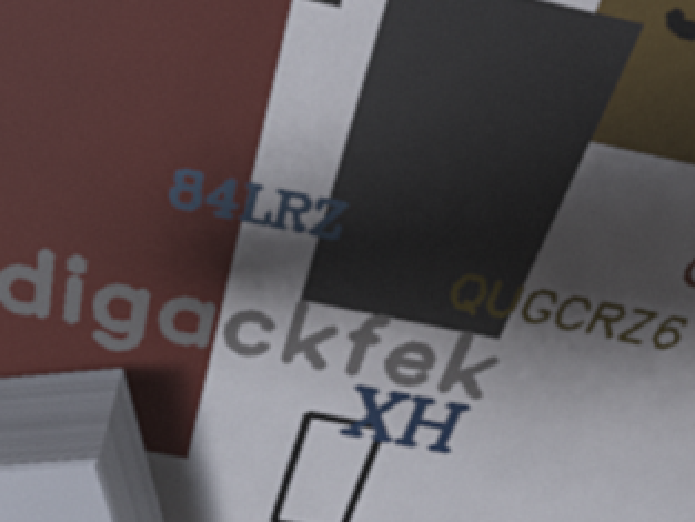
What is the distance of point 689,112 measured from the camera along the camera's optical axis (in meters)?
0.140

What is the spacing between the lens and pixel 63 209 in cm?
14.1

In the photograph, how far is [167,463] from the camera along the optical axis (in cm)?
17.1

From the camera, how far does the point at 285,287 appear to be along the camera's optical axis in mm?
151

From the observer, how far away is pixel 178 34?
128 millimetres

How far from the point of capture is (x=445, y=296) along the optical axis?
15.5cm

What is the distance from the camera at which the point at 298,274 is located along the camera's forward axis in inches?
5.91

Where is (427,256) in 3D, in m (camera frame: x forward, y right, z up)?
(0.150, 0.014, 0.001)

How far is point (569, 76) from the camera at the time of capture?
136mm

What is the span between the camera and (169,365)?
0.158 meters

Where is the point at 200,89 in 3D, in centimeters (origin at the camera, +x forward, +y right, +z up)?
(13.2, -2.3, 2.7)
